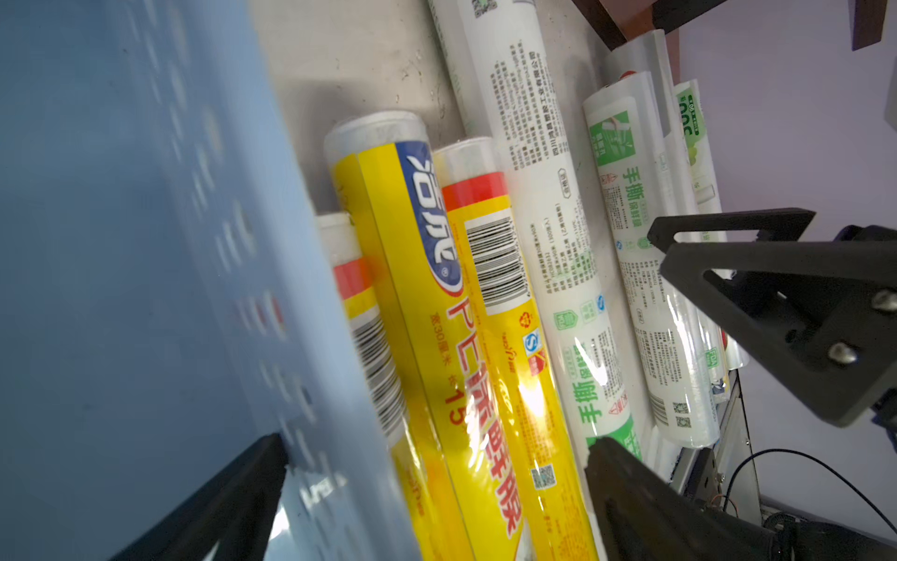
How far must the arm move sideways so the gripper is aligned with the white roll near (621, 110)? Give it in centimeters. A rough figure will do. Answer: Right by 14 cm
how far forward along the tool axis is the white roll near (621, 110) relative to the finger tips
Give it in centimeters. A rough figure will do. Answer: Approximately 21 cm
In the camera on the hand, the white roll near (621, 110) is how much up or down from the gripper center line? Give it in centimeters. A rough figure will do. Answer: Up by 9 cm
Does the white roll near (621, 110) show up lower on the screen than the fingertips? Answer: No
